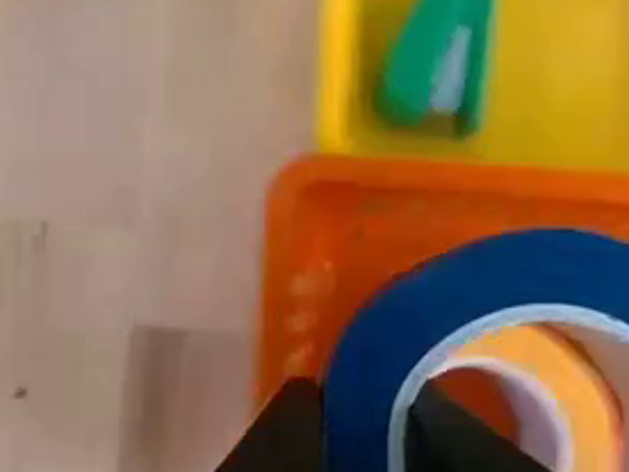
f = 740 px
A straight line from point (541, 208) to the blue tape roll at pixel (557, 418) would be 3.9cm long.
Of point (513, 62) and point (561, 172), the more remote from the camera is point (513, 62).
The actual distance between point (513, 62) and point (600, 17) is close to 2.5cm.
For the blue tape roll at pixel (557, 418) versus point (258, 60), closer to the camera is the blue tape roll at pixel (557, 418).
